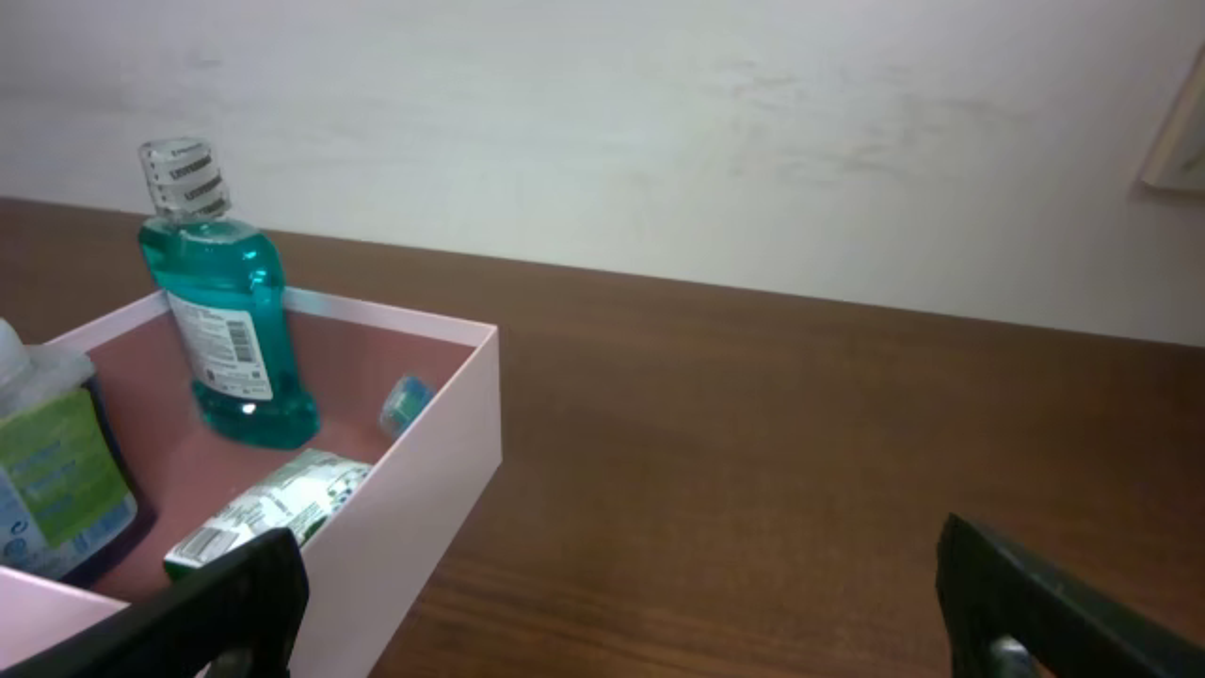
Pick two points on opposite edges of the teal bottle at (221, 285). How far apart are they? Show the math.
True size ≈ 17.6 cm
Edge pixels: (169, 139), (280, 447)
Size in pixels = √((280 − 169)² + (447 − 139)²) = 327 px
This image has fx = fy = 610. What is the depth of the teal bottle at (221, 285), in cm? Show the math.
Distance from the camera = focal length × true size ÷ size in pixels = 610 × 17.6 ÷ 327 = 32.8 cm
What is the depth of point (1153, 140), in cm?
48.7
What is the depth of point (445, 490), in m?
0.293
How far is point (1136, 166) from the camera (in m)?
0.497
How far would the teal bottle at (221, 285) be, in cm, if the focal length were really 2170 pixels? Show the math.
Distance from the camera = focal length × true size ÷ size in pixels = 2170 × 17.6 ÷ 327 = 116.8 cm
